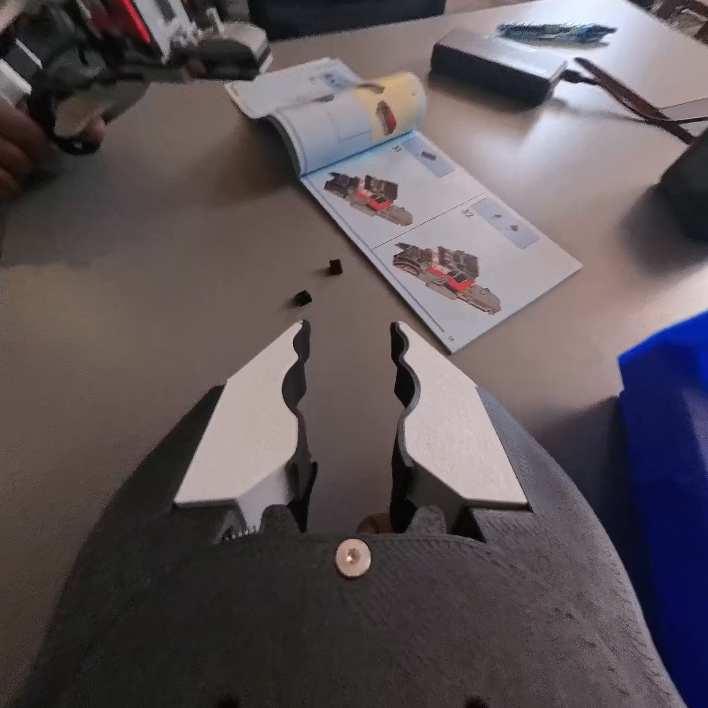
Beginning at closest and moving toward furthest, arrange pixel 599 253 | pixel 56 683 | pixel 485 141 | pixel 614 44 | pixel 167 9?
1. pixel 56 683
2. pixel 167 9
3. pixel 599 253
4. pixel 485 141
5. pixel 614 44

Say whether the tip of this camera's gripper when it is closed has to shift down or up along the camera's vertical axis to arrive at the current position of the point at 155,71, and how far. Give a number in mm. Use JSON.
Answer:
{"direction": "up", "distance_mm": 160}

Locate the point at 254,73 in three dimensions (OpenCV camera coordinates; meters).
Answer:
(-0.058, -0.165, 0.175)

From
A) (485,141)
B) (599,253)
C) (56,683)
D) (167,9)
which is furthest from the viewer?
(485,141)

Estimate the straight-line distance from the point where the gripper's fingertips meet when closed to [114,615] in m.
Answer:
0.125

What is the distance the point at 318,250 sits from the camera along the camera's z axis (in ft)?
0.721

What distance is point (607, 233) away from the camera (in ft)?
0.750

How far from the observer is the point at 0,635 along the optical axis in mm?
127

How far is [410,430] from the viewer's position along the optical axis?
0.080 metres

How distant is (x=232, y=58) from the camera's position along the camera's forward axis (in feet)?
0.562

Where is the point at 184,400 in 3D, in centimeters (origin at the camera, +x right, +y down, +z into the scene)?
(-9.7, 2.7, 17.1)

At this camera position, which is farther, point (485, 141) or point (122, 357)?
point (485, 141)

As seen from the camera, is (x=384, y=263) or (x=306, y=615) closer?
(x=306, y=615)

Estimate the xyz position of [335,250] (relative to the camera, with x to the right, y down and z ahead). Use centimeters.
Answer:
(-1.4, -7.6, 22.0)

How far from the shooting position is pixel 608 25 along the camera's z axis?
1.257ft

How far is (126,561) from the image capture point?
0.053 meters

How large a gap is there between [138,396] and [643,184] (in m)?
0.416

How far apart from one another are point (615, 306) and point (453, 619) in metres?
0.235

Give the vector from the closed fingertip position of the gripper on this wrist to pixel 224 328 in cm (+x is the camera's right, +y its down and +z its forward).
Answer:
(-8.2, -0.2, 3.9)

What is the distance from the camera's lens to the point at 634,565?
0.139 metres

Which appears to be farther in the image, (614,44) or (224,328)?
(614,44)

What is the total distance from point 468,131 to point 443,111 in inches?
1.54

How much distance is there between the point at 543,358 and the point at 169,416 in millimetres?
224

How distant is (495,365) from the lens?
0.182 m

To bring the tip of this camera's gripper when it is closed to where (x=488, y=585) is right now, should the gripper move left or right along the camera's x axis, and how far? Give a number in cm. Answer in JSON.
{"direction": "right", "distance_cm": 2.3}

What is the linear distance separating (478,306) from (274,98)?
0.300 metres

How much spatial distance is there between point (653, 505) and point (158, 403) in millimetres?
243
